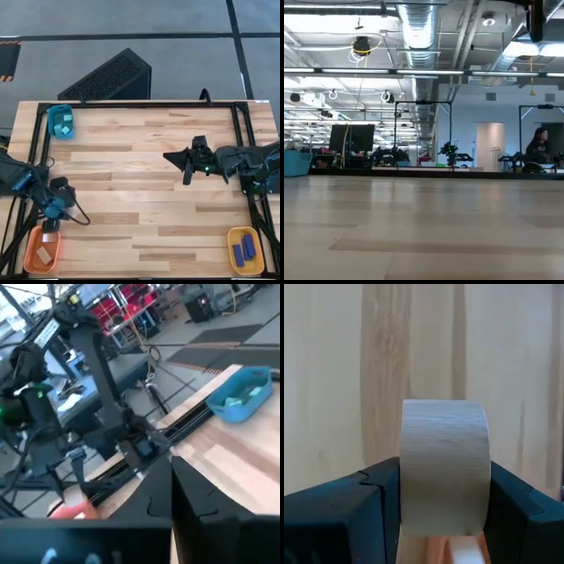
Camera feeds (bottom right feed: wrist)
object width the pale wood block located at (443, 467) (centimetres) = 3
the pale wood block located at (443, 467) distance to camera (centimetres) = 8
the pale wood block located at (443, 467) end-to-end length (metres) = 0.05
